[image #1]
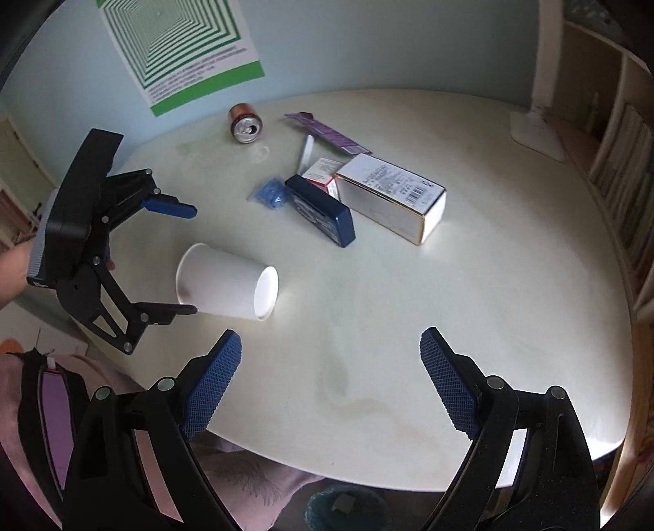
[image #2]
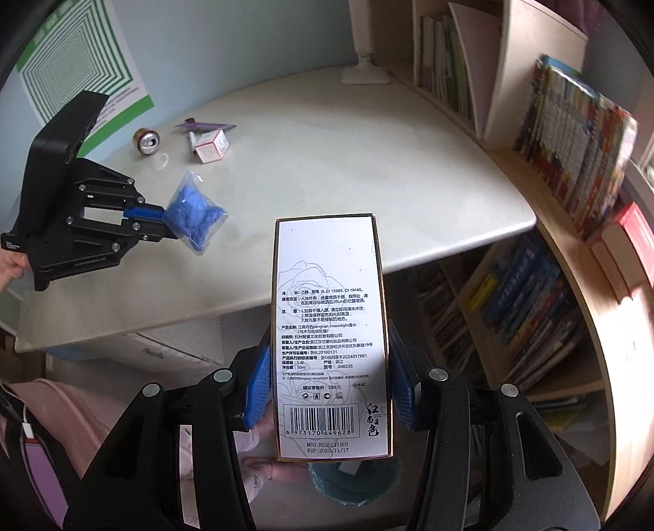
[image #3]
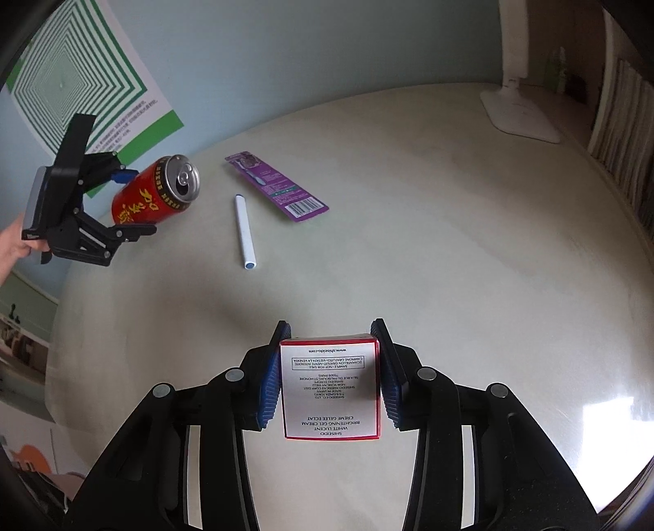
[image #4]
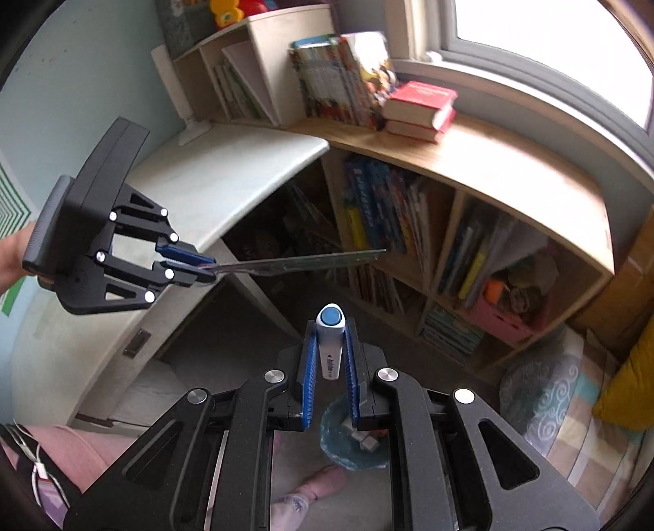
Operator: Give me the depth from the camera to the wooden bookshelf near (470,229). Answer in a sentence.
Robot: The depth at the wooden bookshelf near (470,229) is 16.2 inches.
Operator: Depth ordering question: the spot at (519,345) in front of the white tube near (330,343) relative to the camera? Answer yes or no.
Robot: No
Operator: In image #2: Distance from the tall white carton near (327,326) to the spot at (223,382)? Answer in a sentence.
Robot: Between the spot at (223,382) and the tall white carton near (327,326), the distance is 1.8 inches.
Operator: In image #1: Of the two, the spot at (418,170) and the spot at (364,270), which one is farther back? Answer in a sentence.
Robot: Between the spot at (418,170) and the spot at (364,270), the one lying at greater depth is the spot at (418,170).
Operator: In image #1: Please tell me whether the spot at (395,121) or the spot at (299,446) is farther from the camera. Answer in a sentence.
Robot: Of the spot at (395,121) and the spot at (299,446), the one with the larger depth is the spot at (395,121).
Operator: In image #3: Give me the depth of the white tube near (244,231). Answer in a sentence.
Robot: The distance from the camera to the white tube near (244,231) is 10.7 inches.
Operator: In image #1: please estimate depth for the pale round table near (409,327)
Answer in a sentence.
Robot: The distance from the camera to the pale round table near (409,327) comes out to 8.4 inches.
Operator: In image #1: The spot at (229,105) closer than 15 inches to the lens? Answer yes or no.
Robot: No
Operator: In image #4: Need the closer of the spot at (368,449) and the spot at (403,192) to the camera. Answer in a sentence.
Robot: Of the spot at (368,449) and the spot at (403,192), the camera is closer to the spot at (403,192).
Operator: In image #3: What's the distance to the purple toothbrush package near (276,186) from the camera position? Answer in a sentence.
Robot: Seen from the camera, the purple toothbrush package near (276,186) lies at a depth of 11.6 inches.
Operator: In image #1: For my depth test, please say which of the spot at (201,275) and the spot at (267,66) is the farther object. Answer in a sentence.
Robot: Seen from the camera, of the spot at (201,275) and the spot at (267,66) the further one is the spot at (267,66).
